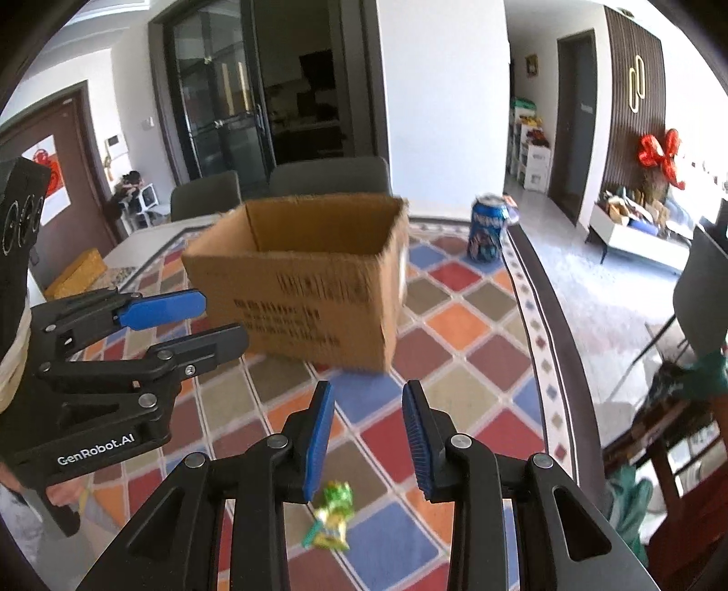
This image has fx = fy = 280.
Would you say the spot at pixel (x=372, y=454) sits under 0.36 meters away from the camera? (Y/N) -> Y.
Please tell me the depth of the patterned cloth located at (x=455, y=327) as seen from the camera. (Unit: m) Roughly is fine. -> 0.35 meters.
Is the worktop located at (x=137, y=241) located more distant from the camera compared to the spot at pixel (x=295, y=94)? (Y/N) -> N.
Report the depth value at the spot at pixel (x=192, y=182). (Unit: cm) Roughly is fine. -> 86 centimeters.
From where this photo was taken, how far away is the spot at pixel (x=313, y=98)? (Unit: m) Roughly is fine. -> 2.75 meters.
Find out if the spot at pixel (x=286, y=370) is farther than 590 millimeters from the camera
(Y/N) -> N.
